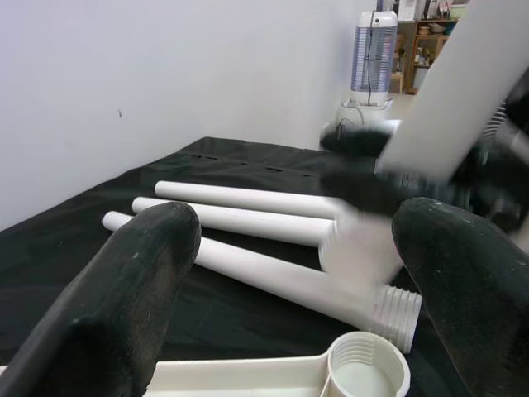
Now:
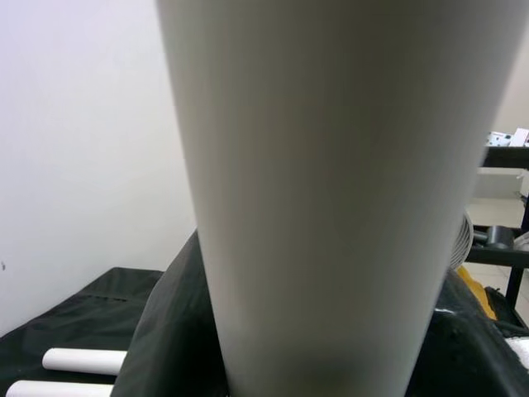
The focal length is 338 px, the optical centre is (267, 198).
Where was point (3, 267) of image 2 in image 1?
[120, 115]
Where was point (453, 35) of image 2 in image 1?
out of view
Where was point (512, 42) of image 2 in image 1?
out of view
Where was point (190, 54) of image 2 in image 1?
out of view
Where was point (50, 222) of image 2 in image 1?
[153, 83]
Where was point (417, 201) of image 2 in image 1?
out of view
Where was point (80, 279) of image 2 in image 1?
[178, 143]
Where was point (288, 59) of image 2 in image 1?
out of view
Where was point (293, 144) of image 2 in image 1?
out of view
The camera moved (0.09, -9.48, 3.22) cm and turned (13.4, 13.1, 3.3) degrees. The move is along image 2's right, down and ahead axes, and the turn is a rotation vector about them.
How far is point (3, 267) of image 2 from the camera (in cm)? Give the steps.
In image 1: (120, 115)
Lens distortion: small
Without the rotation = (120, 115) rotated by (-13.4, -13.1, -3.3) degrees = (19, 202)
Shift in y = 202 − 267 = -65 px
Pixels from centre = 202 − 198 = 4 px
Depth = (focal length × move down − pixels from centre × move ahead) / shift = (338 × (-9.48) − 4 × 3.22) / (-65) = (-3204.24 − 12.88) / (-65) = -3217.12 / (-65) = 49.5 cm
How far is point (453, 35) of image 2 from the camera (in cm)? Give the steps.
In image 1: out of view, so can't triangulate
Depth by eye ≈ 4.1 cm
